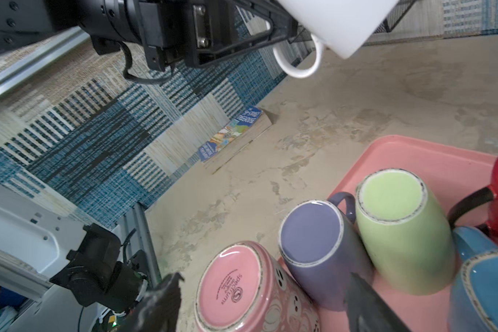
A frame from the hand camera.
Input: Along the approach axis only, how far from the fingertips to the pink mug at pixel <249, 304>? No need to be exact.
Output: Around 7 centimetres forward.
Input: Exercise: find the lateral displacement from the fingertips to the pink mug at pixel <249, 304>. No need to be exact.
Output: My estimate is 1 centimetre left.
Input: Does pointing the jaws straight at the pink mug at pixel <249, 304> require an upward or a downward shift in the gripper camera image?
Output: Head down to aim at the pink mug at pixel <249, 304>.
